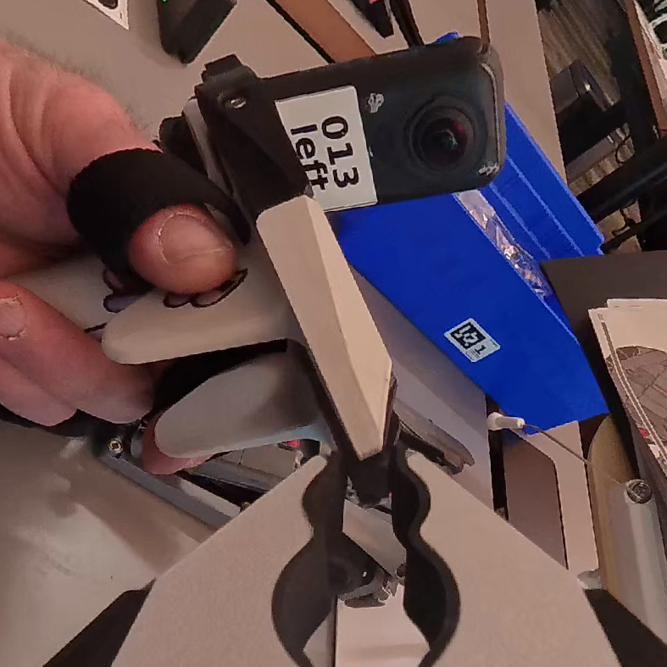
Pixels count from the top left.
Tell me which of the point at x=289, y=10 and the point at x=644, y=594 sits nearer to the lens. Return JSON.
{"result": "point at x=644, y=594"}
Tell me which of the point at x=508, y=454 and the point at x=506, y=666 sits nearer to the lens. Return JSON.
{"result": "point at x=506, y=666"}
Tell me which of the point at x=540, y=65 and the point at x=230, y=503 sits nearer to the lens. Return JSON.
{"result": "point at x=230, y=503"}
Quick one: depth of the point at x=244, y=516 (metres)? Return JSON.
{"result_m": 0.106}
